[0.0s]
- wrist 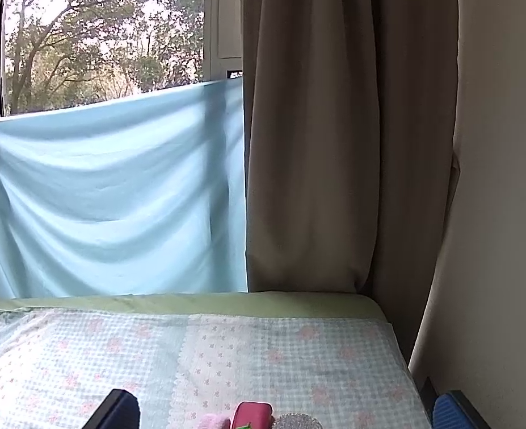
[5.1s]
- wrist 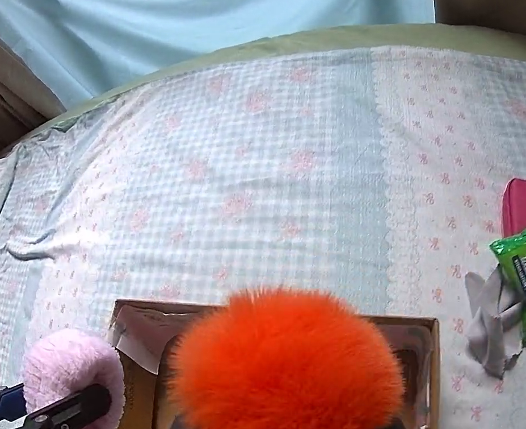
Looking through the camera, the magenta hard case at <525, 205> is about 31cm away.
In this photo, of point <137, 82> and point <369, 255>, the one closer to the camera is point <369, 255>.
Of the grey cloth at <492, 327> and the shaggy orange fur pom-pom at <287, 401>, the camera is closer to the shaggy orange fur pom-pom.
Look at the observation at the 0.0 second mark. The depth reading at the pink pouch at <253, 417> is 58cm.
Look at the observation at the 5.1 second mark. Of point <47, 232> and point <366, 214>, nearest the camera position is point <366, 214>.
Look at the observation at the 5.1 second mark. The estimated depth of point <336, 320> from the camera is 9cm.
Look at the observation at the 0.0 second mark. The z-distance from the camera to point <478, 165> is 72cm.
